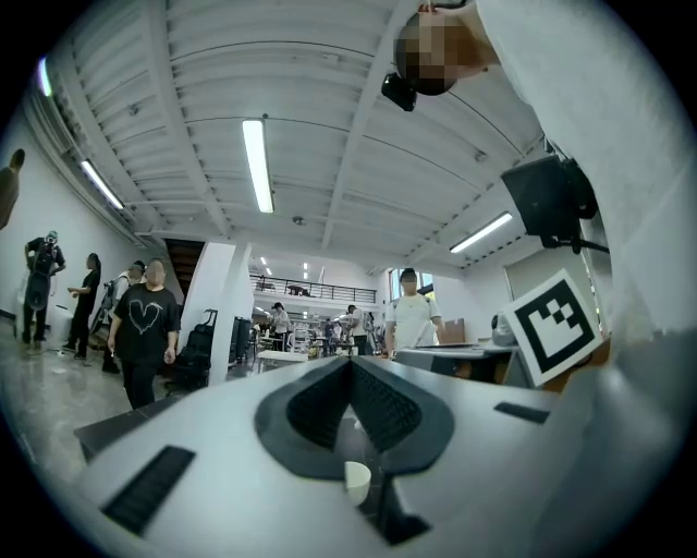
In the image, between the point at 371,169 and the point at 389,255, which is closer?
the point at 371,169

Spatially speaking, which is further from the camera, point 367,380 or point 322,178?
point 322,178

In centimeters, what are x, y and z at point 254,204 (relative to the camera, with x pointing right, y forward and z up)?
(-132.7, 199.6, 102.3)

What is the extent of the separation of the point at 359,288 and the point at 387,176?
2.617 meters

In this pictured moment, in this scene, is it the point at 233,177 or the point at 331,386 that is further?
the point at 233,177

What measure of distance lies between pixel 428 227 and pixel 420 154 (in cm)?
125.9

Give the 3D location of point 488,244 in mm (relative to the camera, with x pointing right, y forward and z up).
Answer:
(2746, 2647, 651)

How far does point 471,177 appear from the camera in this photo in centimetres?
145.2

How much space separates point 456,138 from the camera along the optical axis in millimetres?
1093

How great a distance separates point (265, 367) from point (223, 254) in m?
2.159

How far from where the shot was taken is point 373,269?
12.589 ft

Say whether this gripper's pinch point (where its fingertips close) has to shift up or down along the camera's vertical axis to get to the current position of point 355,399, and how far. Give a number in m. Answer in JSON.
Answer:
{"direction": "down", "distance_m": 0.026}

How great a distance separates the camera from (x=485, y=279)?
299.3 centimetres

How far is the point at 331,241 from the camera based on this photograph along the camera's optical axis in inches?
113.36

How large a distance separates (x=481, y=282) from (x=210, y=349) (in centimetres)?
513.5

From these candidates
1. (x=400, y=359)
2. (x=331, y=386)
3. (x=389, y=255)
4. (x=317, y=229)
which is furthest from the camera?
(x=389, y=255)

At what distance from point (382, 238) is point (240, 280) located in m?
2.434

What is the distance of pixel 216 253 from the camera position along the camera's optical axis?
2.512m

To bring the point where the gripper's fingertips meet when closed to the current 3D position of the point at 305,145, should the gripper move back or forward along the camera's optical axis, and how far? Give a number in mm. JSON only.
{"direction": "forward", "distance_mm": 1186}

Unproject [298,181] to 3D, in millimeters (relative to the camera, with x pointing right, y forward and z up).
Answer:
(-584, 1699, 1114)

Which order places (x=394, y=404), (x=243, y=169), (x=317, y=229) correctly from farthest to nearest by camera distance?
(x=317, y=229)
(x=243, y=169)
(x=394, y=404)

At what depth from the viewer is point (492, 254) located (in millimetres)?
2899

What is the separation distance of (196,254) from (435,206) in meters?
4.043

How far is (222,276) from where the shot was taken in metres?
2.567

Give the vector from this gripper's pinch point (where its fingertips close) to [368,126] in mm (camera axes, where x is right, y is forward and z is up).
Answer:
(158, 1013, 1361)

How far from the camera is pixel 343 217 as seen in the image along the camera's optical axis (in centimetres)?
228.9

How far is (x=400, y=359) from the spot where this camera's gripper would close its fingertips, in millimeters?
88
